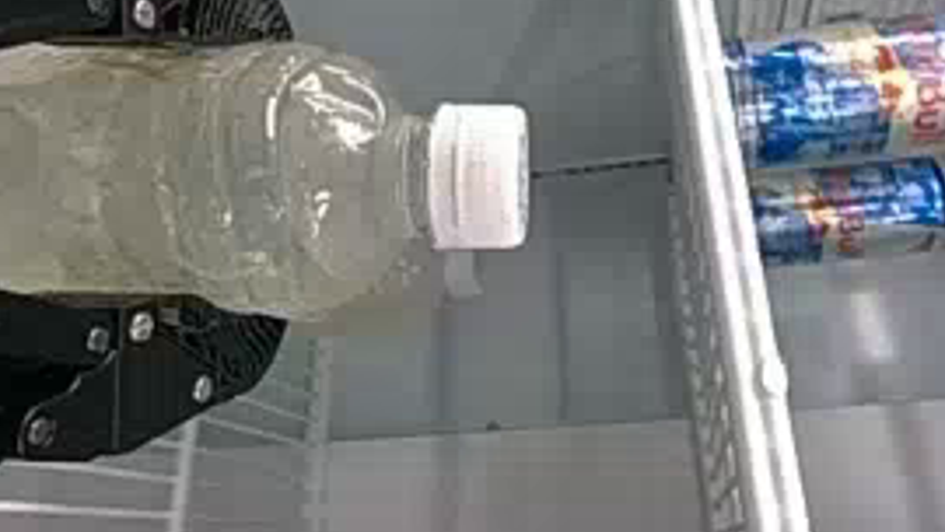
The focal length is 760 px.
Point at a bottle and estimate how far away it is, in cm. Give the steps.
Location: (225, 176)
Opposite edges: (216, 50), (216, 302)
Size in pixels = 302 − 50 = 252 px
Physical size ≈ 4.9 cm
Distance from the camera = focal length × physical size / size in pixels = 760 × 4.9 / 252 = 14.8 cm
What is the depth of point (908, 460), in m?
0.492
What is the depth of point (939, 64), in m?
0.271
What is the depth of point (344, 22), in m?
0.430
